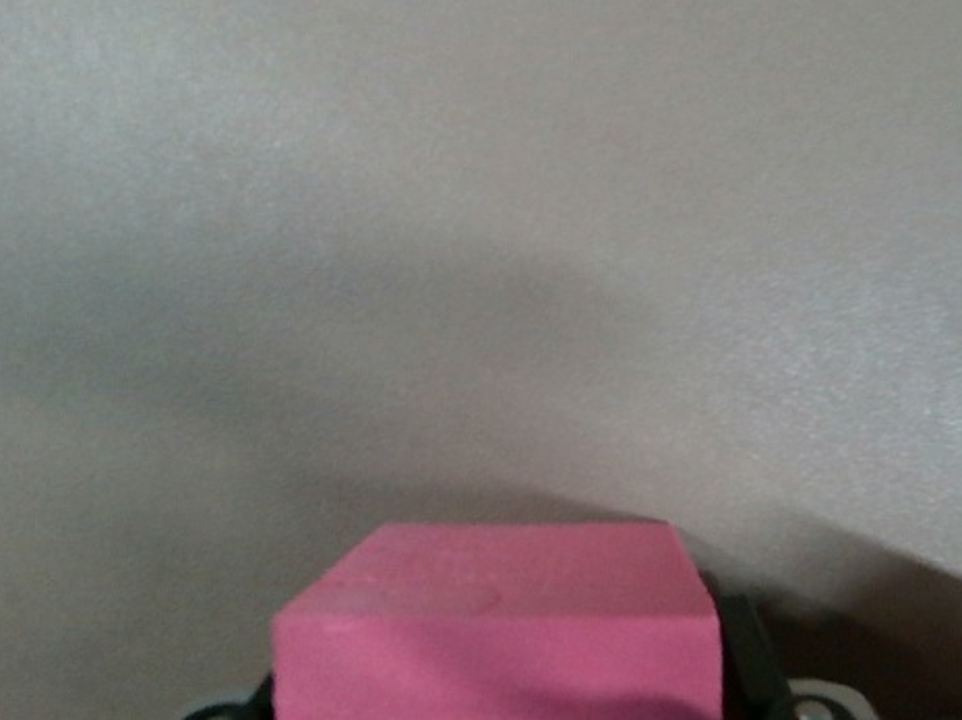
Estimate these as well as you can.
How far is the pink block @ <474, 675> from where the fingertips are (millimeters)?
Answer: 62
